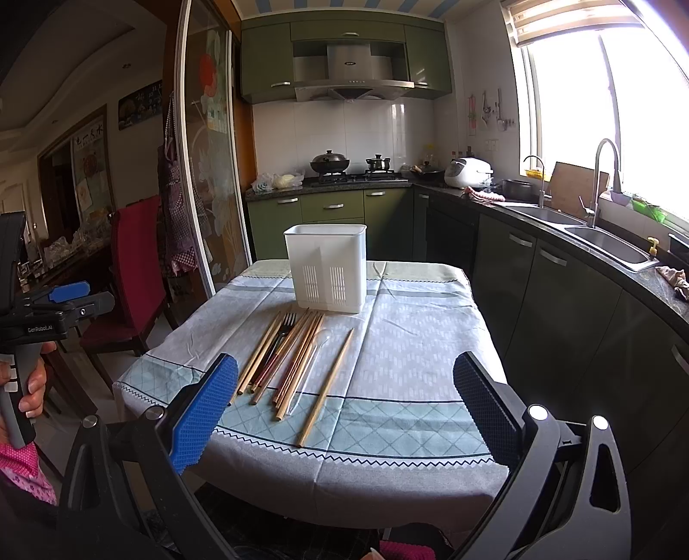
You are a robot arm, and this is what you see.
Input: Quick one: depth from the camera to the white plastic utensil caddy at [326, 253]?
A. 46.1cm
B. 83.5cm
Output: A.
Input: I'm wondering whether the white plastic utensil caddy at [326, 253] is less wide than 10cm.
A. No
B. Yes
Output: A.
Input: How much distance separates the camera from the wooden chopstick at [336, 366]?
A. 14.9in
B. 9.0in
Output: A.
